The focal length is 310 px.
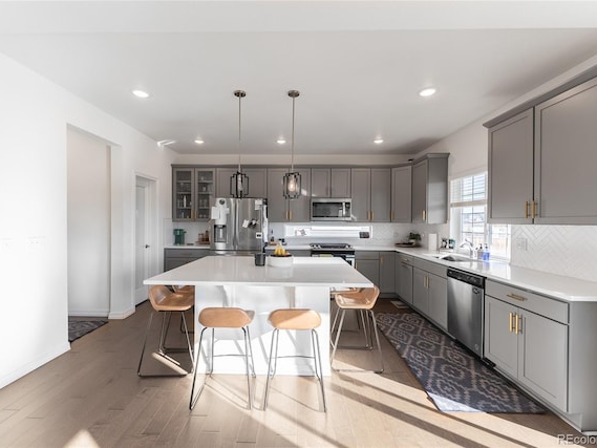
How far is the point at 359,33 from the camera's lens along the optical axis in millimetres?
2193

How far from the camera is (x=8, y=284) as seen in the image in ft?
8.10

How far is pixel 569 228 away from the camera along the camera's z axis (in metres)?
2.69

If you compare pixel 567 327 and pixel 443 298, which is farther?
pixel 443 298

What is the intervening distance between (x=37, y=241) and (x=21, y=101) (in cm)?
123

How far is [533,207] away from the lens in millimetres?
2627

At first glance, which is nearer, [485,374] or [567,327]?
[567,327]

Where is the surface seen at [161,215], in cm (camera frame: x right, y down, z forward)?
(-240, -15, 534)

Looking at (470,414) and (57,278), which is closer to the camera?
(470,414)

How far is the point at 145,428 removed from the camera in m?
2.00

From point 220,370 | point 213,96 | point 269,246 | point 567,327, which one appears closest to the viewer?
point 567,327

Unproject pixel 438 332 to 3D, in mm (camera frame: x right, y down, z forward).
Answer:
(1703, 1323, 3849)

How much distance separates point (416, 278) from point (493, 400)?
2.27m

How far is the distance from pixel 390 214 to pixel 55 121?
509 cm

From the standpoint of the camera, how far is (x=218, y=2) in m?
1.66

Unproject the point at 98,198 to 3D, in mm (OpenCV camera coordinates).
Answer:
(-2786, -349, 4228)

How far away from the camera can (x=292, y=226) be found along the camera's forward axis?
20.2 feet

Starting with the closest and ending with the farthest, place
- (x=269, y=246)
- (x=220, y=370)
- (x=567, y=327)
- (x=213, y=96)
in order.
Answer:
(x=567, y=327) → (x=220, y=370) → (x=213, y=96) → (x=269, y=246)

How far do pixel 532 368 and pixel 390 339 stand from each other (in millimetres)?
1447

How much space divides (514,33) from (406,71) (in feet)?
2.57

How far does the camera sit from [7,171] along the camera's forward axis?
246 centimetres

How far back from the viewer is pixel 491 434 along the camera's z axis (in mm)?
2048

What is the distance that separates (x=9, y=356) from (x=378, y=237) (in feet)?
17.9
